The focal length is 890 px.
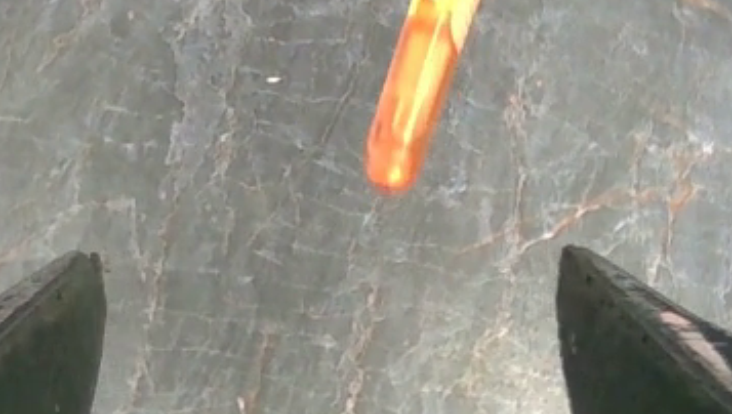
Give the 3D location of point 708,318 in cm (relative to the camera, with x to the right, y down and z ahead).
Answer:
(14.0, 4.5, 37.0)

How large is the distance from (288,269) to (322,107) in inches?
2.97

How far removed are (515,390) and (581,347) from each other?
22.8 centimetres

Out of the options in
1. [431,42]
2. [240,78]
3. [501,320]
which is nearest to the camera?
[431,42]

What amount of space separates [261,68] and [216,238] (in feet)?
0.268

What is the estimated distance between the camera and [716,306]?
372 millimetres

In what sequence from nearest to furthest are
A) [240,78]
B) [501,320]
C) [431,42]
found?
[431,42], [501,320], [240,78]

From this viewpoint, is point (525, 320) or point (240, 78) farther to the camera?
point (240, 78)

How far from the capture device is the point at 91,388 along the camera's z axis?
144 millimetres

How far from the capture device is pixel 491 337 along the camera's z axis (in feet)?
1.193

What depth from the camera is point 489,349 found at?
0.362 metres

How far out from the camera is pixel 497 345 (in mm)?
363

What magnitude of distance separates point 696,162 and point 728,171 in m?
0.014

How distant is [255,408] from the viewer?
351mm

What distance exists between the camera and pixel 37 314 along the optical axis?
11.6 cm

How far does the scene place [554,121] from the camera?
39.6cm

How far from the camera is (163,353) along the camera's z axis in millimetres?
356

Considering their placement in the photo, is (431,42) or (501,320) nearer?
(431,42)

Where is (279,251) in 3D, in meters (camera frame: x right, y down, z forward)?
(-0.036, 0.018, 0.371)

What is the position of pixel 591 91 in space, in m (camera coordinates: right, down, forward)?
(0.102, -0.053, 0.401)

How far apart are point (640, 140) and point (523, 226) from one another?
68mm

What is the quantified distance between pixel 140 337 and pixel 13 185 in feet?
0.290

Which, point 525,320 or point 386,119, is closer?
point 386,119
